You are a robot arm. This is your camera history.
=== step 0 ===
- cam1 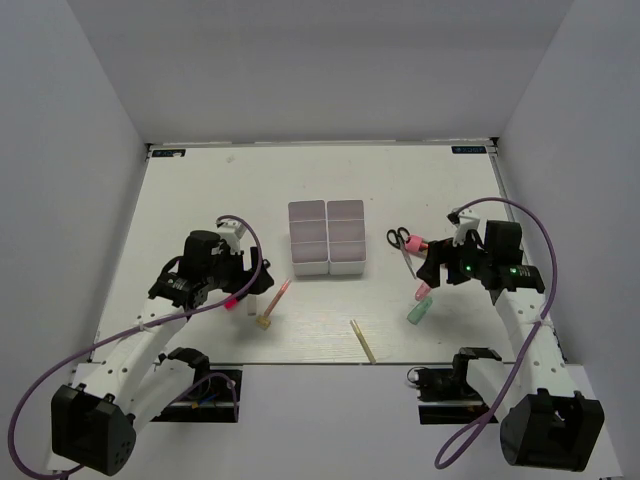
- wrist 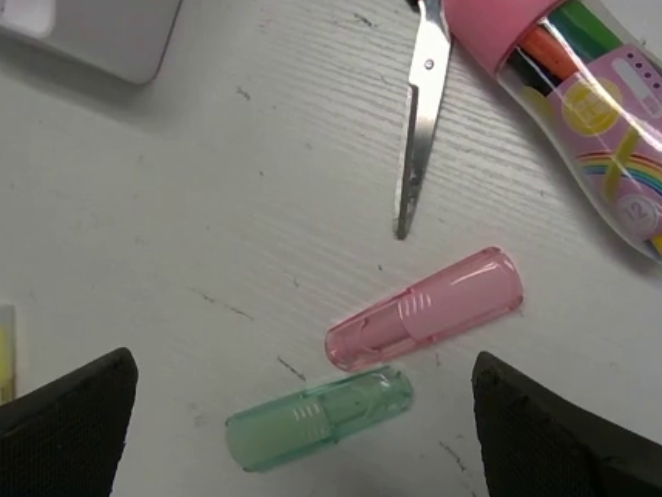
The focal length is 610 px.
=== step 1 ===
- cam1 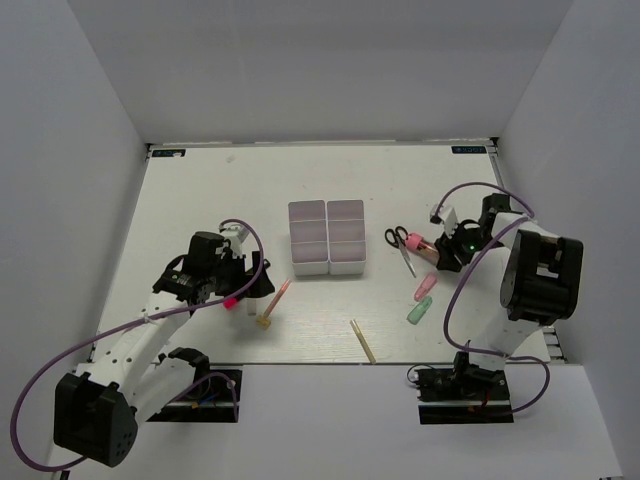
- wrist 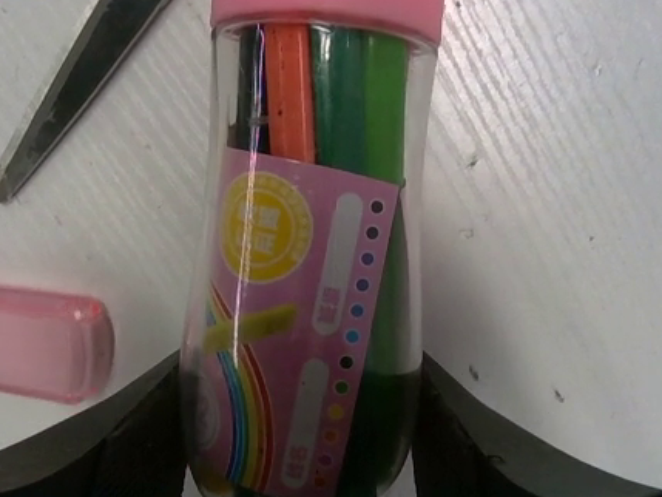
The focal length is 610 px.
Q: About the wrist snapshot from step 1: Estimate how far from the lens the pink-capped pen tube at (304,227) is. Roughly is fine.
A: 0.10 m
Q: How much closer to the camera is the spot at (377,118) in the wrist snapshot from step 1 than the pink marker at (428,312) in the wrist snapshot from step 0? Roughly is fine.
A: 0.14 m
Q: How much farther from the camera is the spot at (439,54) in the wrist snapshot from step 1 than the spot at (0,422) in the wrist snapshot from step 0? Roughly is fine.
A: 0.04 m
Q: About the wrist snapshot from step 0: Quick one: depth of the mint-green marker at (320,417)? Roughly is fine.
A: 0.26 m
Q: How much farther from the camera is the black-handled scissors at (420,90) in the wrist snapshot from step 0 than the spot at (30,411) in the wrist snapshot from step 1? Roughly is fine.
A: 0.10 m
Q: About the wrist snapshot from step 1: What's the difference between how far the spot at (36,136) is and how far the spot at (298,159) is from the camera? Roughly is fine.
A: 0.04 m
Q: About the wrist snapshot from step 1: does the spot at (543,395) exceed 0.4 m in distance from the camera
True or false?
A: false
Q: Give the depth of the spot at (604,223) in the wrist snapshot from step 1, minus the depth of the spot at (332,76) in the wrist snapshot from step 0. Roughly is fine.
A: -0.13 m
